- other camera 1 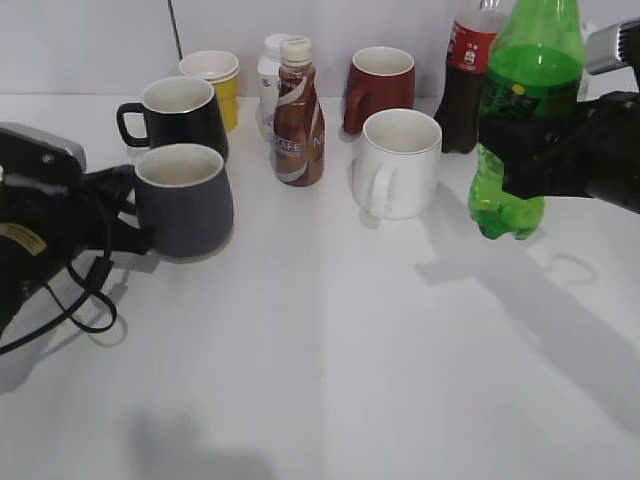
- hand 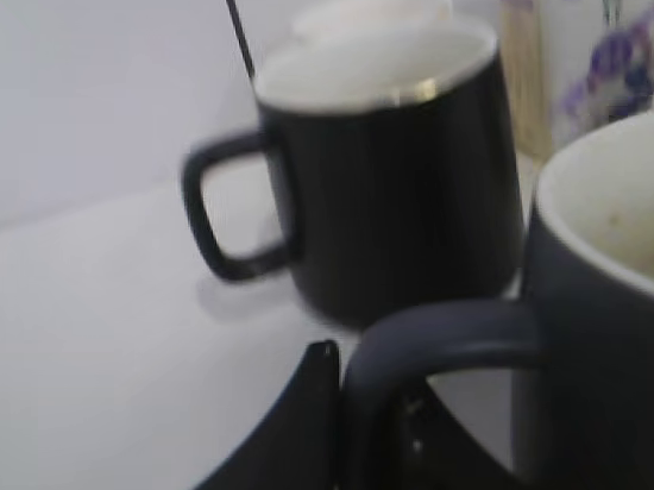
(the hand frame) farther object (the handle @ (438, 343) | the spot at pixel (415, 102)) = the spot at pixel (415, 102)
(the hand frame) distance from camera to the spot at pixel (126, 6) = 295 millimetres
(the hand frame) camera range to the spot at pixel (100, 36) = 300 millimetres
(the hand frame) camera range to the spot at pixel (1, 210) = 336 millimetres
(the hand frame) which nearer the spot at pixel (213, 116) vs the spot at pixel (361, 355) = the spot at pixel (361, 355)
